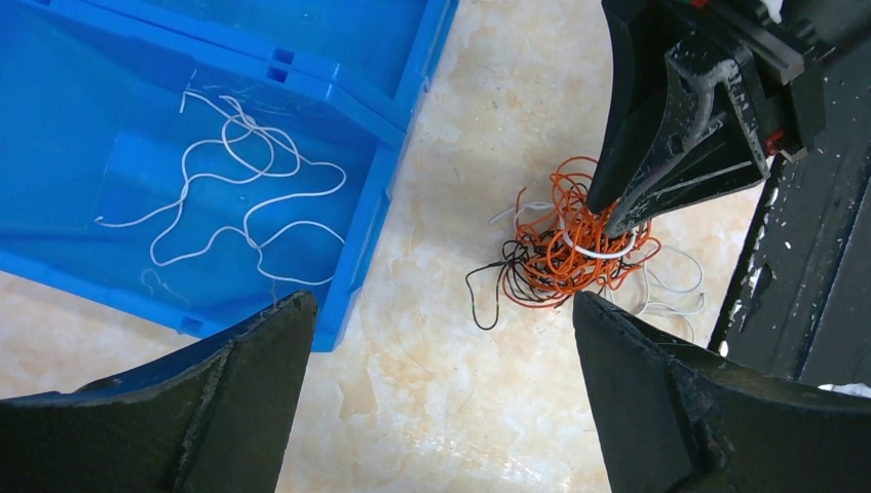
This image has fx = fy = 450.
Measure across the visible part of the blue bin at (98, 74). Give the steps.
True size: about 15.0 cm
Opposite edges: (130, 312), (212, 44)
Apparent size = sqrt((212 - 130)^2 + (312 - 44)^2) = 280 px
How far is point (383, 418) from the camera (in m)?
0.343
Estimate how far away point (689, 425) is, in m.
0.078
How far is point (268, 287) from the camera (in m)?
0.340
